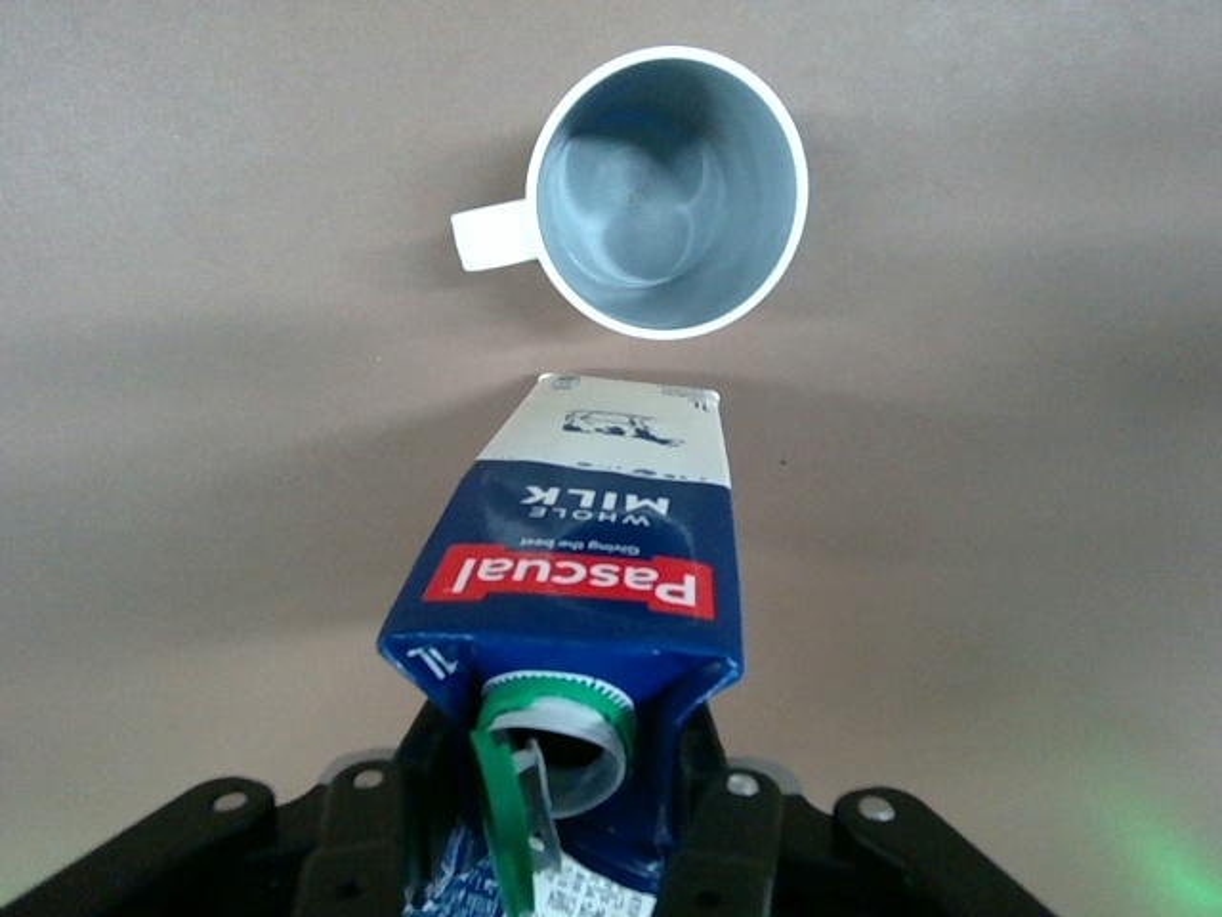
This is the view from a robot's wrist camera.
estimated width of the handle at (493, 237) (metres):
0.017
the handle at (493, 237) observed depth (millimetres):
227
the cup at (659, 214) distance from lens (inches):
11.9
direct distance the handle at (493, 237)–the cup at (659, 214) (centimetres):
9.9
